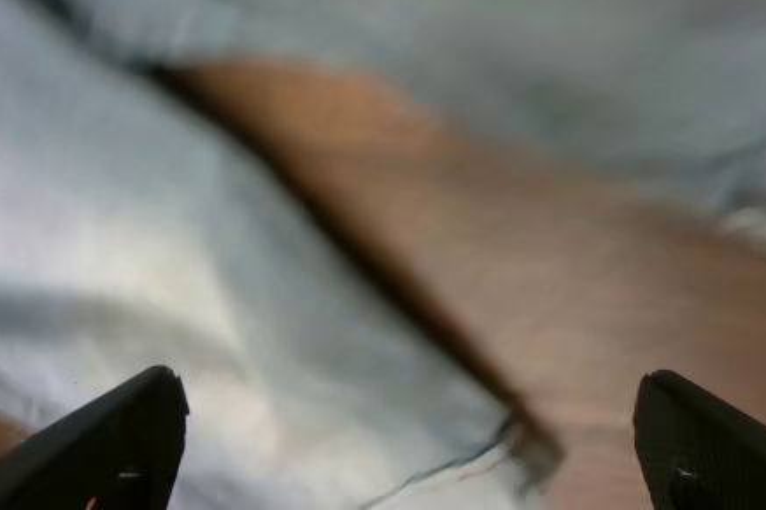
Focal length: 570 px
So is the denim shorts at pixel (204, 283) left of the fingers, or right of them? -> Should be left.
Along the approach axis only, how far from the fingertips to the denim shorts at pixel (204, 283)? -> Roughly 142 mm ahead of the tips.
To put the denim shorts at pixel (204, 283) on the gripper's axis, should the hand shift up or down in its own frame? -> You'd move down.
